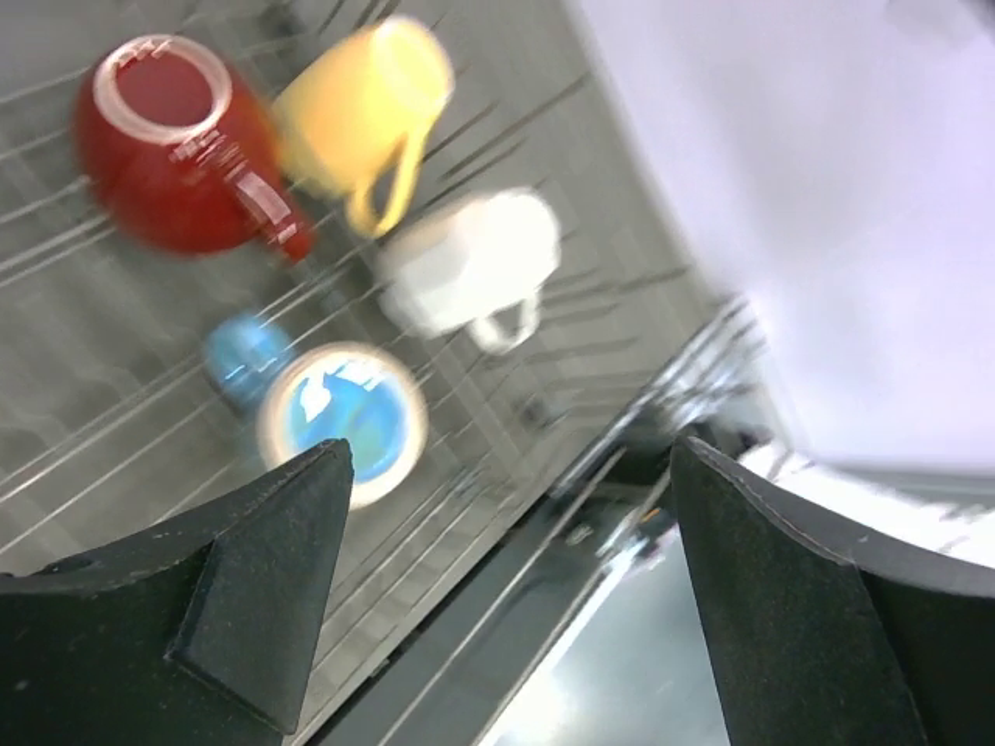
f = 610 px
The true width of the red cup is ten centimetres.
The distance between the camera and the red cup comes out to twenty-nine centimetres.
